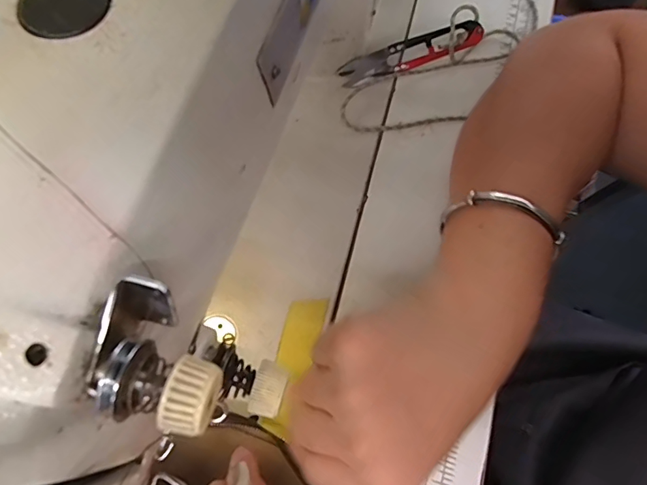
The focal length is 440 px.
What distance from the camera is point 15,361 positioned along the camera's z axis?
80mm

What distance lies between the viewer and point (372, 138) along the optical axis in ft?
1.119

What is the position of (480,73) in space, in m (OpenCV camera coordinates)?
(0.125, -0.136, 0.360)

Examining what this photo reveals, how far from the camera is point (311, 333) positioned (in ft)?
0.995

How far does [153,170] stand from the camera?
0.327 feet

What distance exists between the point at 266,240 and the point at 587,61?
23.0 centimetres

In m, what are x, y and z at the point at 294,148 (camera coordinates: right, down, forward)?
(-0.022, -0.072, 0.338)

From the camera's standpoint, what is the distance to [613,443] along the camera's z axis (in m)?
0.300

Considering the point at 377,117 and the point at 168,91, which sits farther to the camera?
the point at 377,117

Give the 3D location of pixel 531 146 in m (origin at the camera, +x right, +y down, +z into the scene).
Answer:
(0.133, -0.062, 0.293)

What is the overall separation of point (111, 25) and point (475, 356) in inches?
7.46

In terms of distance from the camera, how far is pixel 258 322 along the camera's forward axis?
0.302 meters

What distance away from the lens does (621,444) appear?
293 mm

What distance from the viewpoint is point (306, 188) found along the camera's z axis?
331 millimetres

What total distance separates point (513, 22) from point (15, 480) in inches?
16.78

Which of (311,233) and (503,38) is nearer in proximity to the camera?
(311,233)

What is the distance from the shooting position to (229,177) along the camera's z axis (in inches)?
5.16

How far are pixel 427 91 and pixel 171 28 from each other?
11.27 inches

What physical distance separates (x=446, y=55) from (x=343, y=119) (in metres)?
0.095

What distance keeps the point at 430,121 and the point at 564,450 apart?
0.273 metres

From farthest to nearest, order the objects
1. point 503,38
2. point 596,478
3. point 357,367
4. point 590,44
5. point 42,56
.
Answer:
1. point 503,38
2. point 596,478
3. point 590,44
4. point 357,367
5. point 42,56

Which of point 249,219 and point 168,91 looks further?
point 249,219

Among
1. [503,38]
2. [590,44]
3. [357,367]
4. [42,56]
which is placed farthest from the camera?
[503,38]
